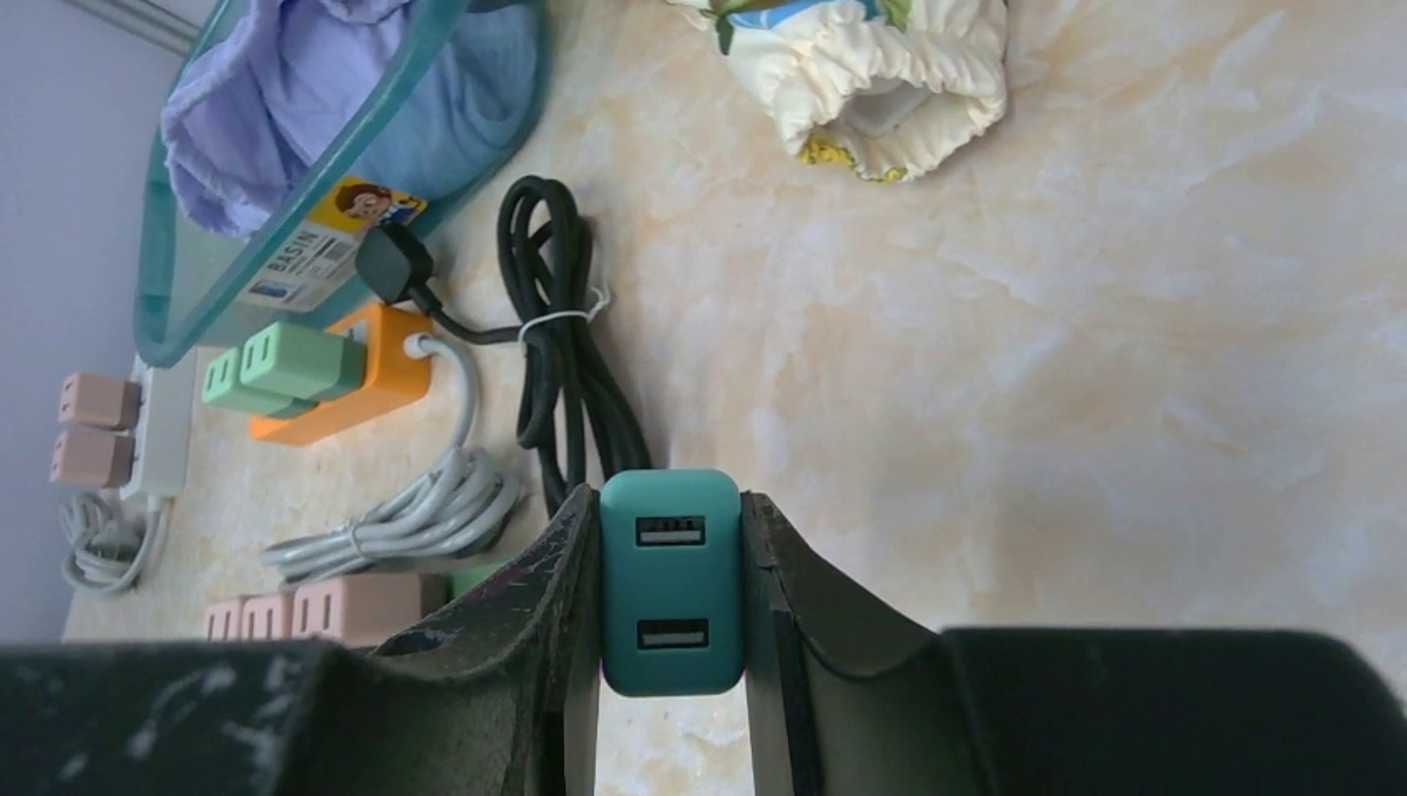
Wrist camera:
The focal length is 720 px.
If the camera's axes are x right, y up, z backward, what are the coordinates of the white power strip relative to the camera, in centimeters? (-45.0, -3.2, -60.2)
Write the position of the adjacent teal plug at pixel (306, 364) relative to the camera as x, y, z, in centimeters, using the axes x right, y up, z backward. (-19.6, 1.9, -35.2)
